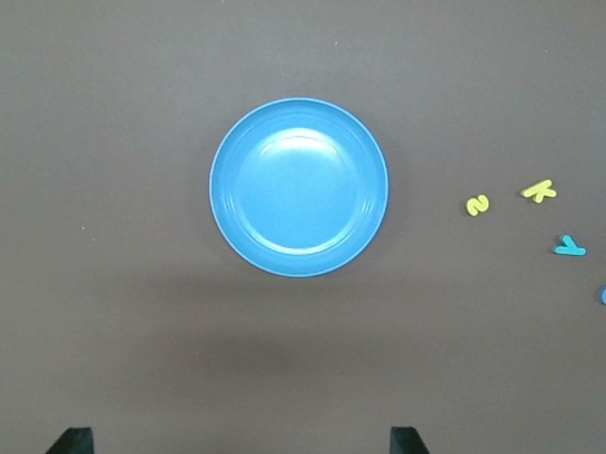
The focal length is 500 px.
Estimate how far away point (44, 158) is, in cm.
57.8
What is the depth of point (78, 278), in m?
0.601
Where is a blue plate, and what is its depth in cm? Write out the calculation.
Position in the image: (299, 190)
Opposite edges: (298, 98), (298, 276)
Size in the image = 276 - 98 = 178 px
Real size ≈ 19.6 cm
Distance from the camera = focal length · real size / size in the image = 500 · 19.6 / 178 = 55.1 cm
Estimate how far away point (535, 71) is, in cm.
55.1
